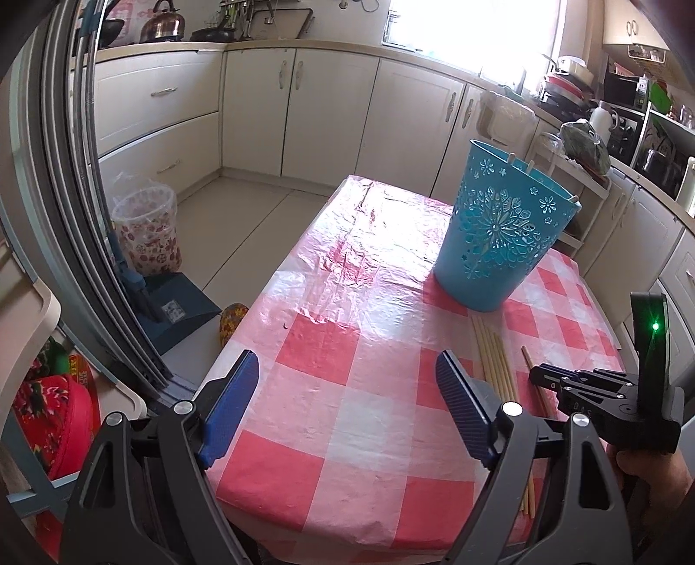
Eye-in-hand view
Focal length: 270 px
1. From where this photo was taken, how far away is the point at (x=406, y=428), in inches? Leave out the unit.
6.5
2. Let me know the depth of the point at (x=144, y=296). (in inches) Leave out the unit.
17.8
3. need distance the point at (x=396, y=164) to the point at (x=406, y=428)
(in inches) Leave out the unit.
46.5
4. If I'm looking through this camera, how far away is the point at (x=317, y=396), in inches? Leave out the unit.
6.8
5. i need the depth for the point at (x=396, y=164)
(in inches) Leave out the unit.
44.7
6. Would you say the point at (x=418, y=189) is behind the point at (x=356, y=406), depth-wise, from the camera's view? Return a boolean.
true
